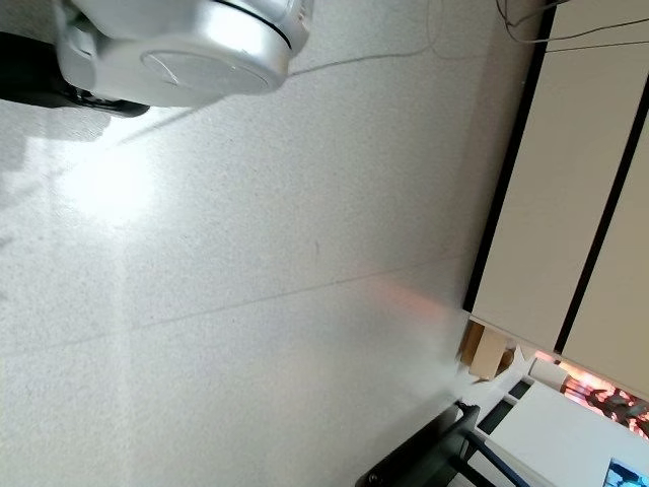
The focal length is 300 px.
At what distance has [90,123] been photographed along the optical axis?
35.4 centimetres

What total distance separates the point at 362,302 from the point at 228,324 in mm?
345

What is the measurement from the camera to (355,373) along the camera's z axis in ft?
2.529

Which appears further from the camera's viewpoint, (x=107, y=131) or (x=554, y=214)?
(x=554, y=214)

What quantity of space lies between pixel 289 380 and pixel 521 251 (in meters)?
0.833

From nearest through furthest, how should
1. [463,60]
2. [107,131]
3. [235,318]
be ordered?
[107,131] → [235,318] → [463,60]

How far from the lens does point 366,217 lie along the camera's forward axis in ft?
2.200

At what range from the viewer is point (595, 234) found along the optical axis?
0.828 m

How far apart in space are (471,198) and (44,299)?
1040mm

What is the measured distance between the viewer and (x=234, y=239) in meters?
0.495

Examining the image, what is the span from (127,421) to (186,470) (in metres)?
0.164

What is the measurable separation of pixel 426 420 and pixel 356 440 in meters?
0.409

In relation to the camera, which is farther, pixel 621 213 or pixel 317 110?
pixel 621 213

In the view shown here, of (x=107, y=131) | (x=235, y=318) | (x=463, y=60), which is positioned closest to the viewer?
(x=107, y=131)

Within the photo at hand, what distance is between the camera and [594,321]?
2.731ft

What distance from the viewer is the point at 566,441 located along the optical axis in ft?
4.640

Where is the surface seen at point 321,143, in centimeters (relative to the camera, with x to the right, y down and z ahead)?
(4.5, -19.2, 55.7)

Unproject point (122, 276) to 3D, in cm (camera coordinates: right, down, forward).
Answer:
(-23.6, 3.9, 40.8)

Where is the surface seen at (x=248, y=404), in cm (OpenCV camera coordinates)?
(-9.4, 30.2, 58.4)

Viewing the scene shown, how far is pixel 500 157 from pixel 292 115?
0.848 meters

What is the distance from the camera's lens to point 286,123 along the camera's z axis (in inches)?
19.92

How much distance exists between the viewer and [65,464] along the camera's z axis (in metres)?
0.411
